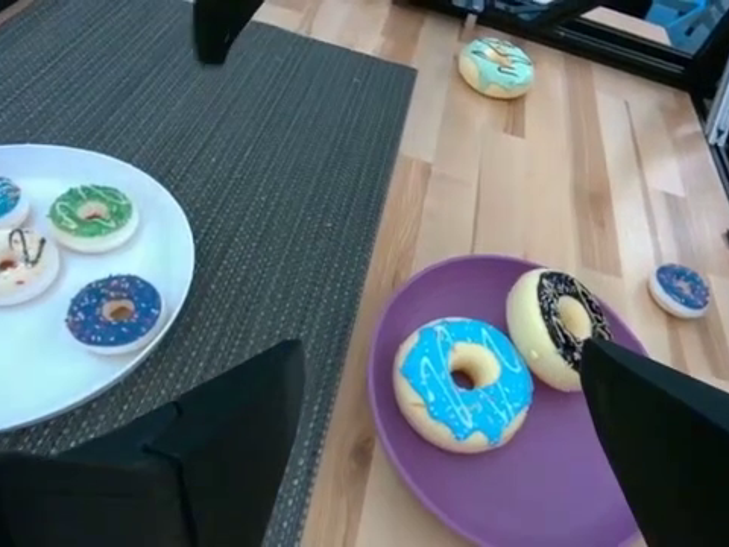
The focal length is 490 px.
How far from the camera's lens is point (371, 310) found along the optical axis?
33.5 cm

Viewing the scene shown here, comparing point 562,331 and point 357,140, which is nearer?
point 562,331

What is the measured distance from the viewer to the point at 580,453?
0.29 metres

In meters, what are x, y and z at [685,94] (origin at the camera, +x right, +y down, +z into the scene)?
(0.422, -0.235, 0.612)

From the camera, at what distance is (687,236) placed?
0.44 m

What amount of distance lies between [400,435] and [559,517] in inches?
3.94

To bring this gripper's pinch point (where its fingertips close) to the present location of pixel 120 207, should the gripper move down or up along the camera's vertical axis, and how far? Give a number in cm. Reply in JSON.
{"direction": "up", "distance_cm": 6.2}

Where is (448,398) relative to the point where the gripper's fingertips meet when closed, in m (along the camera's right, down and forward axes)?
(0.028, 0.049, 0.159)

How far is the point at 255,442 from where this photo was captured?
0.268 feet

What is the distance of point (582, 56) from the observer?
616 mm

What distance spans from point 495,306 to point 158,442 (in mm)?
298

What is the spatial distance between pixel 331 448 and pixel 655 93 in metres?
0.60

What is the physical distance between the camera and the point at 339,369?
30.5 centimetres

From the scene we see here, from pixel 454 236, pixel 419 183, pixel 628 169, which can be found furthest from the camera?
pixel 628 169

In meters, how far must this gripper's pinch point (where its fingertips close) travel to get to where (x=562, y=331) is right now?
0.21

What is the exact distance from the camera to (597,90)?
57.2 centimetres

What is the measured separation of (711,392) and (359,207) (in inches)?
12.97

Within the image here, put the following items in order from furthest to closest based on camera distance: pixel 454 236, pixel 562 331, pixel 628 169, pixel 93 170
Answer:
pixel 628 169
pixel 454 236
pixel 93 170
pixel 562 331

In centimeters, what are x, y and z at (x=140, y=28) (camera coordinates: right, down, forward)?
(-20.8, -22.9, 47.7)

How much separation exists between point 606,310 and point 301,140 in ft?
0.91

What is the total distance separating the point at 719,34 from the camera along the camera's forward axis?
566 mm

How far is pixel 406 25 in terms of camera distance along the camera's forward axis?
57.5 cm

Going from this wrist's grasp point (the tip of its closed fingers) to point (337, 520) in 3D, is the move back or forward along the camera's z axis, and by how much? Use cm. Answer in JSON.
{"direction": "forward", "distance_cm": 14.7}

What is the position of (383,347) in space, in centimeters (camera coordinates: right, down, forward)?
(1.2, 4.4, 29.7)

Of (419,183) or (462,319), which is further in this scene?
(419,183)

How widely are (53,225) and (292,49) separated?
0.30 metres

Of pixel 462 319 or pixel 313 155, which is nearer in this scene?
pixel 462 319
